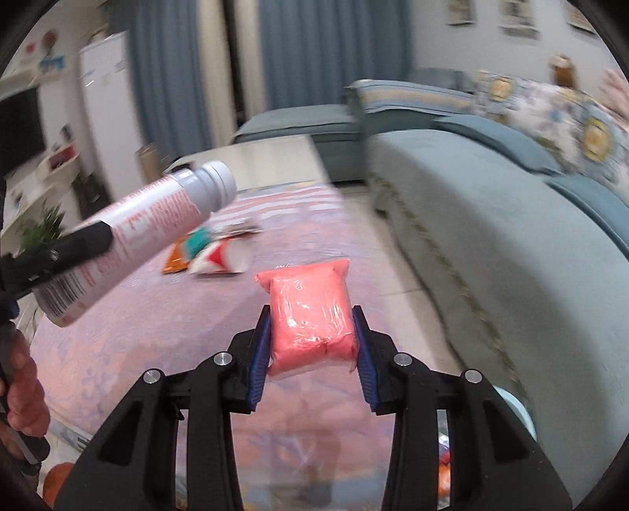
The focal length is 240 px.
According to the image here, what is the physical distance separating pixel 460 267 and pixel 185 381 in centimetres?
63.7

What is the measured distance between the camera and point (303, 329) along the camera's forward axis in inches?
3.93

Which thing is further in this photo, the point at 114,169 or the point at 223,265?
the point at 114,169

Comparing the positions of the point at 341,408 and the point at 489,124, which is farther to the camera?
the point at 489,124

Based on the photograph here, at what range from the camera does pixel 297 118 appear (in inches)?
55.20

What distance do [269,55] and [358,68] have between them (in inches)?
33.60

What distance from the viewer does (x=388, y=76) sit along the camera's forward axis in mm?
1842

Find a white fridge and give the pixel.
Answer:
(105, 110)

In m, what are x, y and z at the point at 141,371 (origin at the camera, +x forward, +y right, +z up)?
(0.222, -0.219, -0.148)

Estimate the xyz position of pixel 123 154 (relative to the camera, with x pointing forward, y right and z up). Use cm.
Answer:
(159.0, -178.7, 93.7)

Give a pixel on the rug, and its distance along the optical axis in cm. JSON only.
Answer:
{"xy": [117, 334], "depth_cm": 26.2}

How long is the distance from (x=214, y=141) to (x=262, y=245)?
7.304ft

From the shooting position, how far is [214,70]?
1.641 metres

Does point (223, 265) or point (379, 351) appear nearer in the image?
point (379, 351)

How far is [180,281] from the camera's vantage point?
349 millimetres

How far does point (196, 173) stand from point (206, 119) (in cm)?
239.5

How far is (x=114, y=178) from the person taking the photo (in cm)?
163.1

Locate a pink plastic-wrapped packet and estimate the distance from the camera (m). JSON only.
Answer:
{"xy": [312, 314], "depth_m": 0.105}

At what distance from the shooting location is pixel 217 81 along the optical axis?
1.723 metres

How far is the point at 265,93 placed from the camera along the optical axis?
1.909 meters
